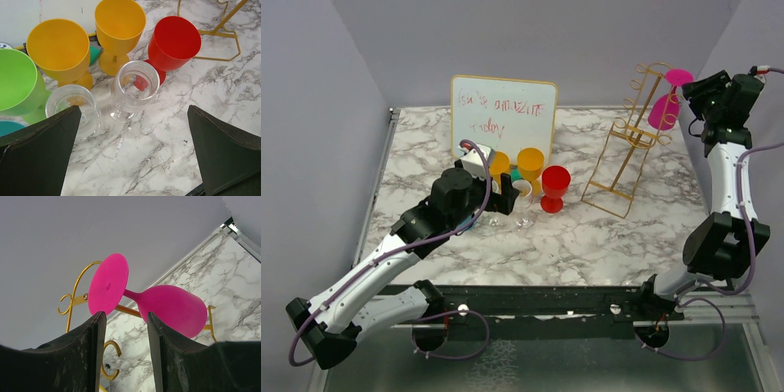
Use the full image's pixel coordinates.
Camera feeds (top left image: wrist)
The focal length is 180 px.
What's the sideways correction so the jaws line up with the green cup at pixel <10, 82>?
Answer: I'd say 7.9 in to the left.
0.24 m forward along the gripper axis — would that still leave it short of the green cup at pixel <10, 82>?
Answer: no
